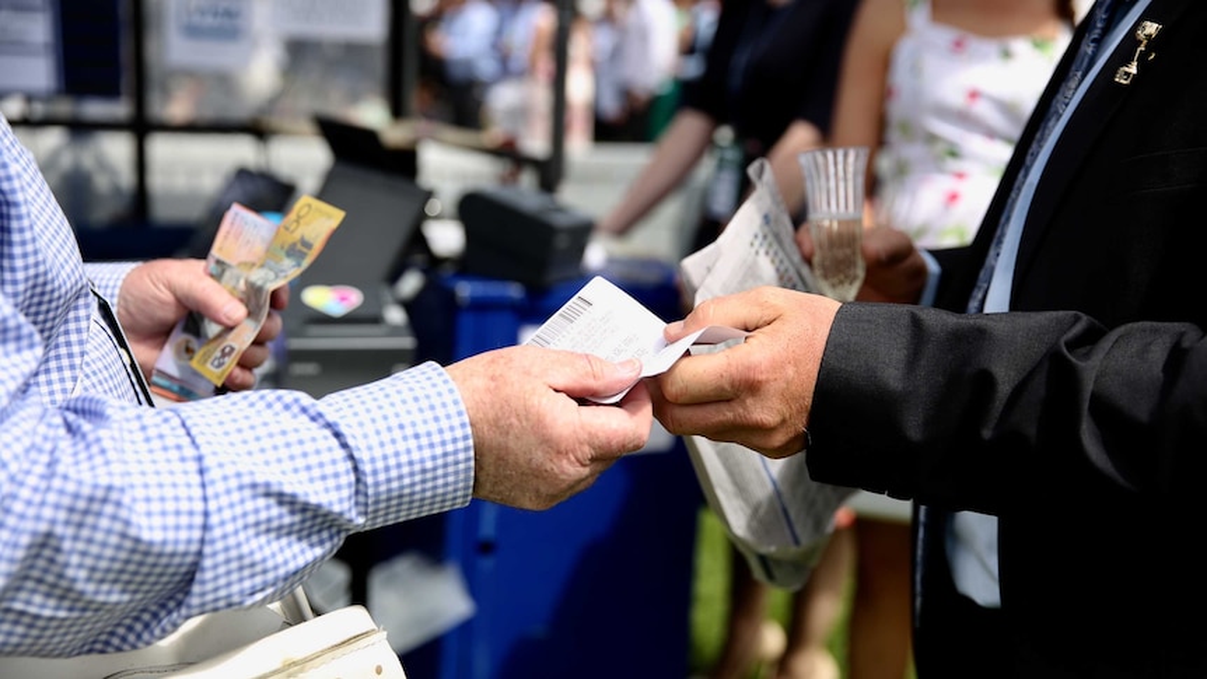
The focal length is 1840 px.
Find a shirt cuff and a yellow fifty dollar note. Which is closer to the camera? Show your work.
Shirt cuff: at (408, 443), depth ≈ 103.0 cm
Yellow fifty dollar note: at (268, 279), depth ≈ 127.2 cm
Depths: 103.0 < 127.2
Closer to the camera: shirt cuff
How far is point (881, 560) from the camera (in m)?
1.882
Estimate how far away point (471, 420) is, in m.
1.055
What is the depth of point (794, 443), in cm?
110.0
